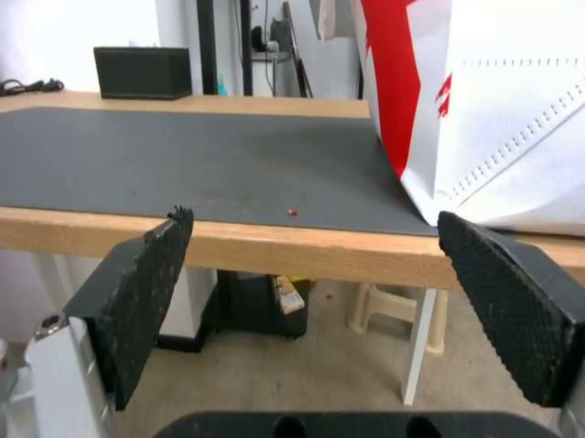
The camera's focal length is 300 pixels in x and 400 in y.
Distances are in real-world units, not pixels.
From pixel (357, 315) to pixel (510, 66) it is 46.3 inches.
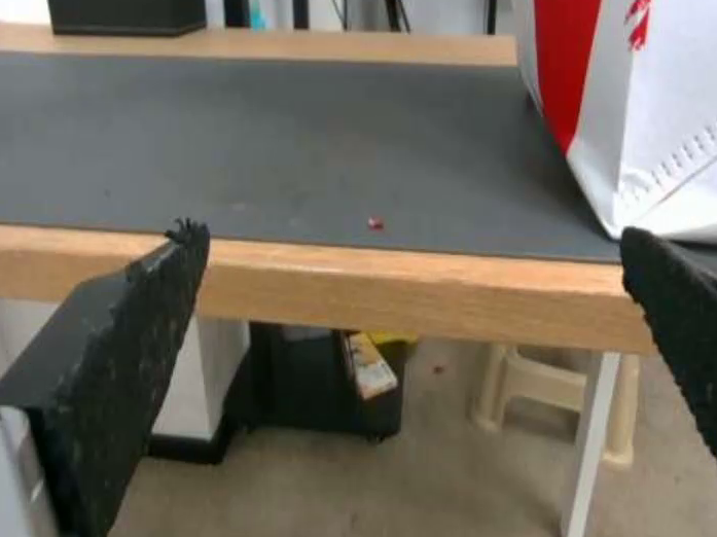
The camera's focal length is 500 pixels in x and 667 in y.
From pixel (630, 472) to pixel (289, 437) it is 33.1 inches.
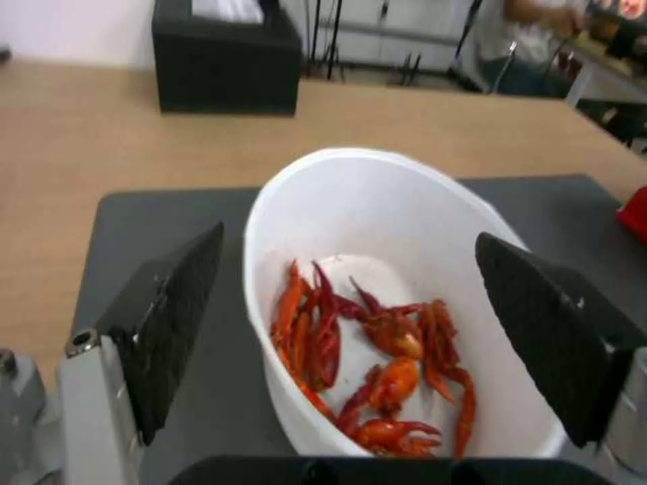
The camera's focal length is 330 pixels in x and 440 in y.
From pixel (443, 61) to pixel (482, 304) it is 132.9 inches.
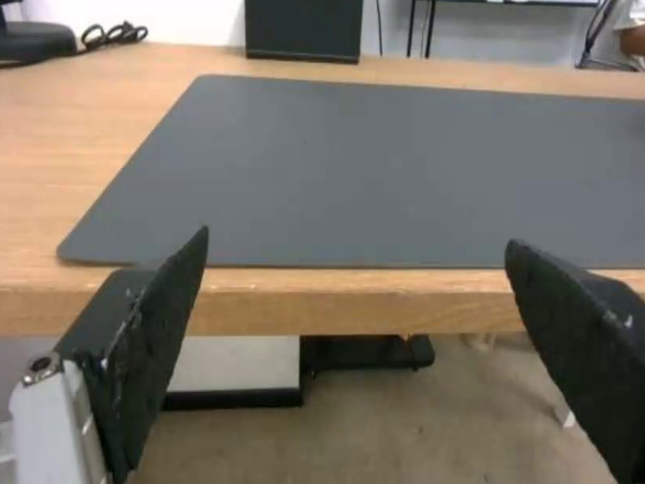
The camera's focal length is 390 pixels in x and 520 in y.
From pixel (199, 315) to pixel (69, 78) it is 17.0 inches.
